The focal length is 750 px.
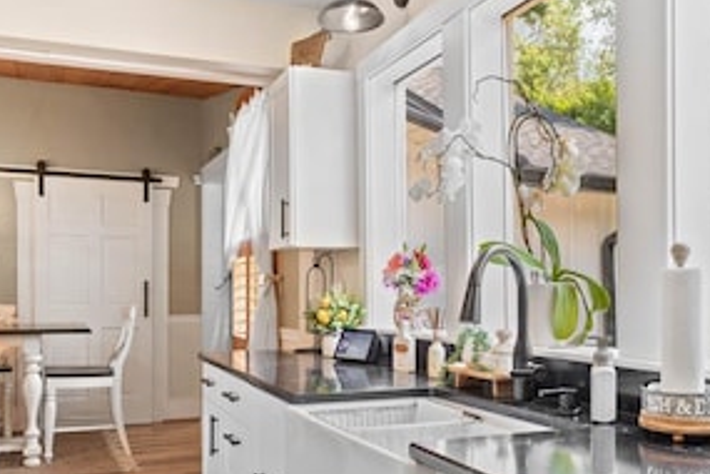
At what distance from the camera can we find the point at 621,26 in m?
1.97

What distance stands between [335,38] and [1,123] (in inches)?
159

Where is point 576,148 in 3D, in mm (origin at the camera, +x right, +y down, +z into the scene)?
(631, -242, 2160)

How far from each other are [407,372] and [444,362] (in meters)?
0.33

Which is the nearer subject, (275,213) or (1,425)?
(275,213)

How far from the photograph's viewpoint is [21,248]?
6.59m

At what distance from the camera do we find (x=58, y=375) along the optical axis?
523 centimetres

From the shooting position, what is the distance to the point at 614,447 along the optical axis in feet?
4.61

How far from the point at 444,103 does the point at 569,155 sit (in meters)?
0.85

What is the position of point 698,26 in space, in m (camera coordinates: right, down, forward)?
(0.81, -0.49, 1.83)

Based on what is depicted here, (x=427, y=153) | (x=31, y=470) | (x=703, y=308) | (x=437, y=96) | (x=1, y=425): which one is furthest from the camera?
(x=1, y=425)

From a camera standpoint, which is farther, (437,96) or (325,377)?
(437,96)

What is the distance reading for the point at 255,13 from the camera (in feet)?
13.5

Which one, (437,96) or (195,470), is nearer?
(437,96)

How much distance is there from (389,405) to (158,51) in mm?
2472

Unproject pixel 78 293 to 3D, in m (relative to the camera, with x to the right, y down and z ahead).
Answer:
(-2.46, 0.52, 6.72)

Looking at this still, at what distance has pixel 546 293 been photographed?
2.14 meters

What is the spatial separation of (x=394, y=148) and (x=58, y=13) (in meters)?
1.74

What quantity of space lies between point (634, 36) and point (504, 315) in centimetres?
104

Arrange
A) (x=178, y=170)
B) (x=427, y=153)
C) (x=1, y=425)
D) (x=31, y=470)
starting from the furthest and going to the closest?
1. (x=178, y=170)
2. (x=1, y=425)
3. (x=31, y=470)
4. (x=427, y=153)

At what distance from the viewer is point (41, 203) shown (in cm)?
666

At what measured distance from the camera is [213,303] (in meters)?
7.08

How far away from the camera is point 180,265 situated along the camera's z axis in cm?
713
